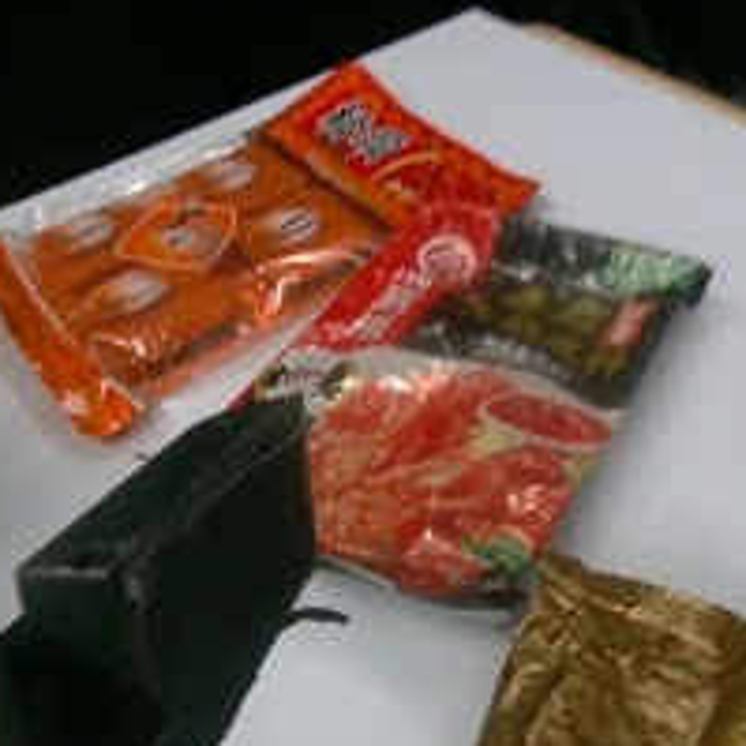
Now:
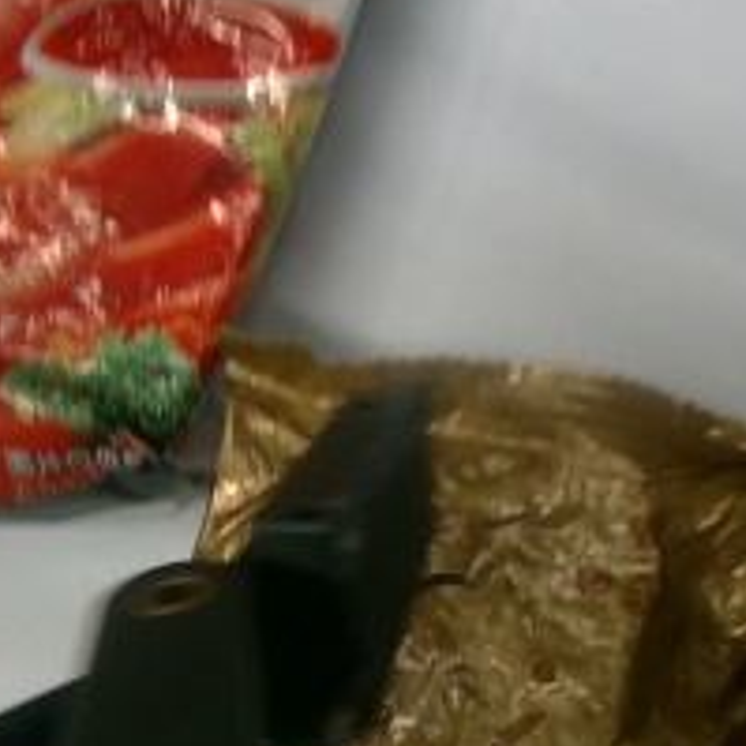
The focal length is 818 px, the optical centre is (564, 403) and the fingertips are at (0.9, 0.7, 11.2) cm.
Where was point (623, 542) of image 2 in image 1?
[705, 679]
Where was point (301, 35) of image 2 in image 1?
[594, 429]
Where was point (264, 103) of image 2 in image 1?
[578, 454]
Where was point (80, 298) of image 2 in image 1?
[491, 516]
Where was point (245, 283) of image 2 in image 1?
[550, 528]
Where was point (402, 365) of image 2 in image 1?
[620, 579]
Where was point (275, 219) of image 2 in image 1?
[571, 504]
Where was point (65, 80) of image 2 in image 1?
[497, 426]
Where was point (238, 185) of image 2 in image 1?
[563, 485]
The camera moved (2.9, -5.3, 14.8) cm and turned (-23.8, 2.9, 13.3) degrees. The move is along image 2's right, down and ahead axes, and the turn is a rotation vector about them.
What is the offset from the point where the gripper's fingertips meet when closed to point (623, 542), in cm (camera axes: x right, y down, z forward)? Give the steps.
Match in image 1: (705, 679)
Lens distortion: small
Without the rotation = (705, 679) rotated by (23.8, -2.9, -13.3) degrees = (676, 298)
Disparity in y = 298 - 542 = -244 px
Pixels from centre = 298 - 403 = -105 px
Depth = (focal length * move down - pixels from centre * move ahead) / disparity = (818 * (-5.3) - (-105) * 14.8) / (-244) = (-4335.4 - (-1554)) / (-244) = -2781.4 / (-244) = 11.4 cm
Right of the camera = (x - centre x) * depth / focal length = (623 - 564) * 11.4 / 818 = 0.8 cm
Down from the camera = (y - centre y) * depth / focal length = (542 - 403) * 11.4 / 818 = 1.9 cm
From the fingertips = (right, down, depth) - fingertips = (0.8, 1.9, 11.4) - (0.9, 0.7, 11.2) = (-0.1, 1.2, 0.2) cm
Would closing now pinch that exact spot? maybe
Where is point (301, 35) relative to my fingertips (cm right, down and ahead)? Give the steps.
Match in image 1: (594, 429)
Lens distortion: small
Without the rotation = (594, 429) rotated by (23.8, -2.9, -13.3) degrees = (517, 73)
Disparity in x = 517 - 301 = 216 px
Pixels from centre = 517 - 564 = -47 px
Depth = (focal length * move right - pixels from centre * move ahead) / disparity = (818 * 2.9 - (-47) * 14.8) / 216 = (2372.2 - (-695.6)) / 216 = 3067.8 / 216 = 14.2 cm
Right of the camera = (x - centre x) * depth / focal length = (301 - 564) * 14.2 / 818 = -4.6 cm
Down from the camera = (y - centre y) * depth / focal length = (35 - 403) * 14.2 / 818 = -6.4 cm
From the fingertips = (right, down, depth) - fingertips = (-4.6, -6.4, 14.2) - (0.9, 0.7, 11.2) = (-5.5, -7.1, 3.0) cm
Would closing now pinch that exact spot? no
